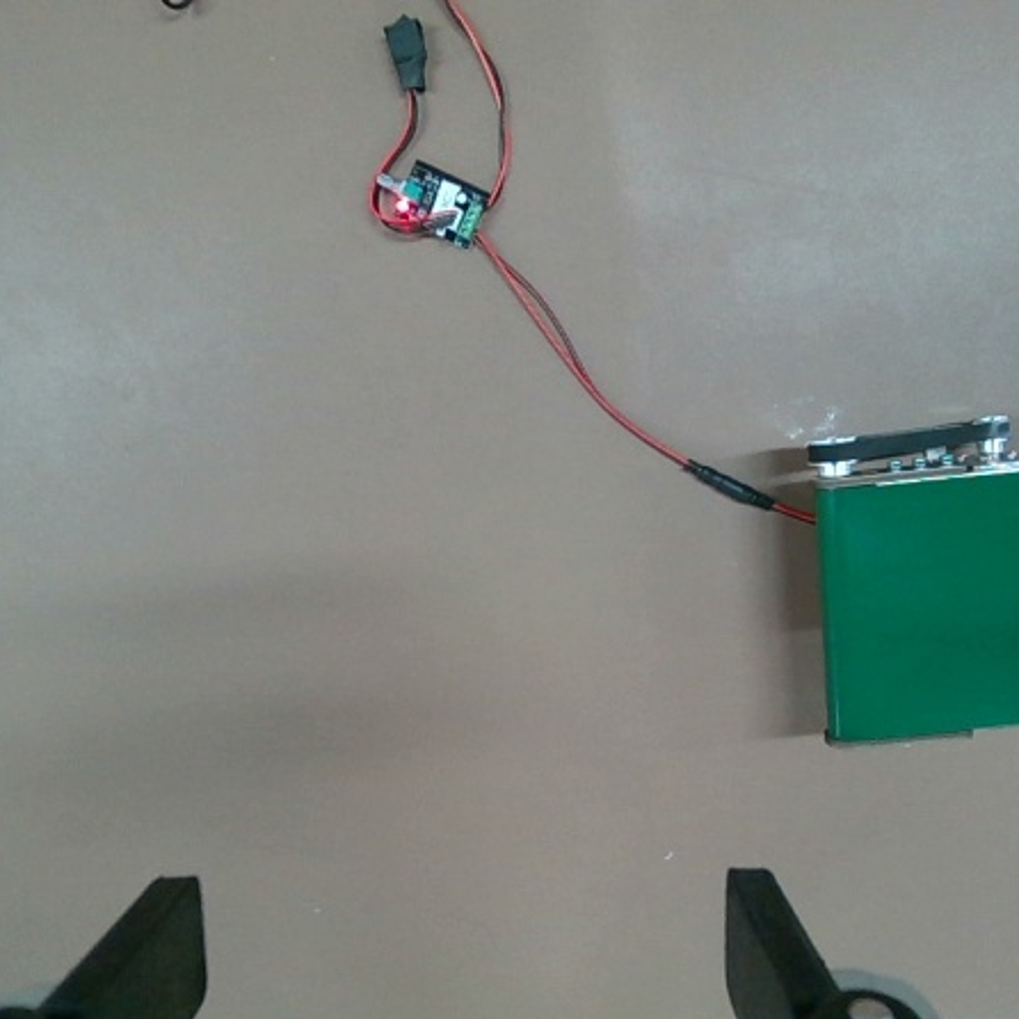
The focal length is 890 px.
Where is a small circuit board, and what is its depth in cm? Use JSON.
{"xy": [439, 195], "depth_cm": 52.2}
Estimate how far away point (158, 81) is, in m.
0.53
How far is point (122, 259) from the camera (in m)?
0.55
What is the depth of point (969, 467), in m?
0.49
